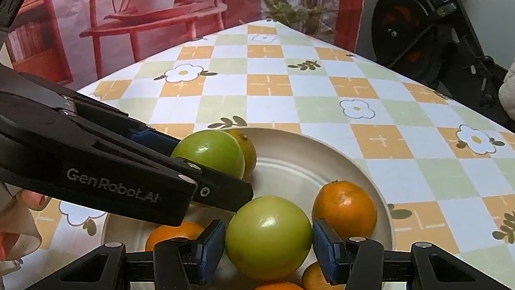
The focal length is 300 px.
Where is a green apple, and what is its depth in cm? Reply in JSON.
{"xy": [270, 233], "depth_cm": 13.1}
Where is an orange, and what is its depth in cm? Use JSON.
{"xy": [342, 204], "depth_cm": 18.2}
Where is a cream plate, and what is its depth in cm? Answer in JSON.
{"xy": [294, 165], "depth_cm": 25.5}
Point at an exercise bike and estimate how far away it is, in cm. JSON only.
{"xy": [423, 31], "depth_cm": 98.4}
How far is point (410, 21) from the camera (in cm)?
104.6
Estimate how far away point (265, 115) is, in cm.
32.9
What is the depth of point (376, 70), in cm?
42.6
